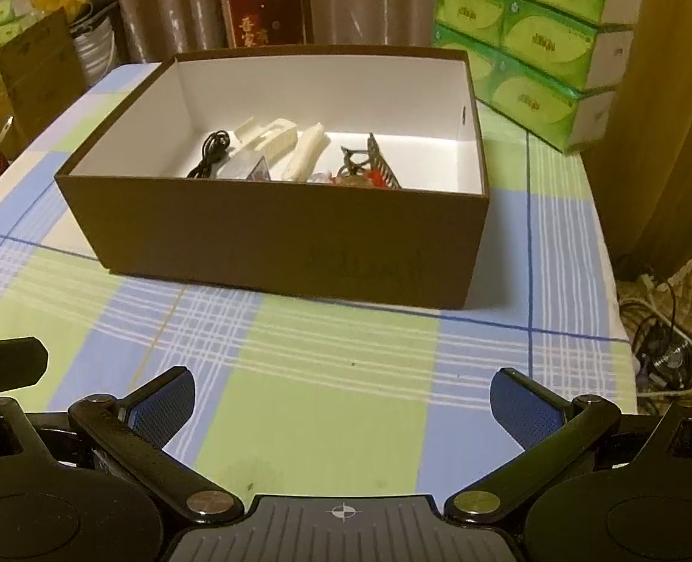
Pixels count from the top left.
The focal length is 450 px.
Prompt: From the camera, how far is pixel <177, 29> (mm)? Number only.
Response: 1359

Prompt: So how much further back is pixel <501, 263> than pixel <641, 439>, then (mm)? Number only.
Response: 297

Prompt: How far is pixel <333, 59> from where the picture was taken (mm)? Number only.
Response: 427

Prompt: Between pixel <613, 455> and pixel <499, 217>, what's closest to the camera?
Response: pixel <613, 455>

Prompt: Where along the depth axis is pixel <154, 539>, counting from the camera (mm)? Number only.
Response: 48

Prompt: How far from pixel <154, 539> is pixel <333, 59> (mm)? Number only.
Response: 461

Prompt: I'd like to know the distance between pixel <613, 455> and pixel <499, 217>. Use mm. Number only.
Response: 354

